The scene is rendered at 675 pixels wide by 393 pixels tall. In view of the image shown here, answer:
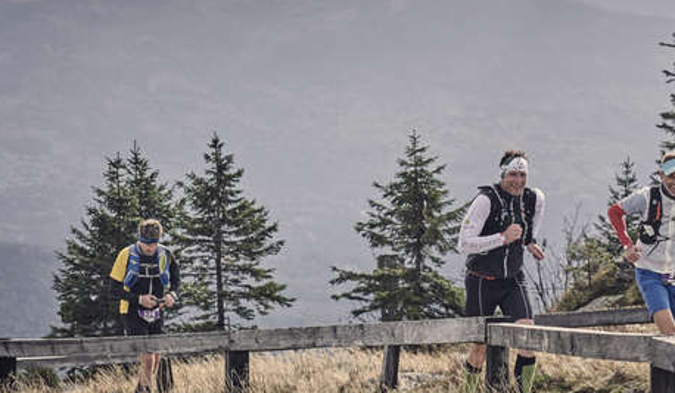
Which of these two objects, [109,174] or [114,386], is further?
[109,174]

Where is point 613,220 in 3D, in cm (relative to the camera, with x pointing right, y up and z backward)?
(262, -22, -918)

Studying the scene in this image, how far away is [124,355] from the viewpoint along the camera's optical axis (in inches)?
398

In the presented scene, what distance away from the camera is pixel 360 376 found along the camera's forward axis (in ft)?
36.6

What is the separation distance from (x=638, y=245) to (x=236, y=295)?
109 ft

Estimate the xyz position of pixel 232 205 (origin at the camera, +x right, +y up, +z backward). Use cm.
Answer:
(-459, -38, -4278)

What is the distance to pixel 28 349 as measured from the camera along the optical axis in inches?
410

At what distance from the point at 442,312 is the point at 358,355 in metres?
23.0

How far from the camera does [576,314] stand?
39.5ft

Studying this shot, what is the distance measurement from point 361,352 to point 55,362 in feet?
15.8

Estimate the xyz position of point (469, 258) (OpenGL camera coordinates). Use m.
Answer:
(1.26, -0.59, -9.31)

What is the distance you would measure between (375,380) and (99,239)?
32335 mm

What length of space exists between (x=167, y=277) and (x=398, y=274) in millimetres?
24444

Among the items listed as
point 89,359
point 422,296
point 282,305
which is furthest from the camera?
point 282,305

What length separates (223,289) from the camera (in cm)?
4163

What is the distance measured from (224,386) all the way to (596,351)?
4.66m

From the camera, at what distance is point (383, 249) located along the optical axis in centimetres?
3997

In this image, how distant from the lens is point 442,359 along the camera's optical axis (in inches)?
540

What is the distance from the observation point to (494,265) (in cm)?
912

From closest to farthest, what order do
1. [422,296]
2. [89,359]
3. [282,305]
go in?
1. [89,359]
2. [422,296]
3. [282,305]

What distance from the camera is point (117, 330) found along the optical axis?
1562 inches

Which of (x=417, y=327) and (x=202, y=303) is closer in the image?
(x=417, y=327)

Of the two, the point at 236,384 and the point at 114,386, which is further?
the point at 114,386
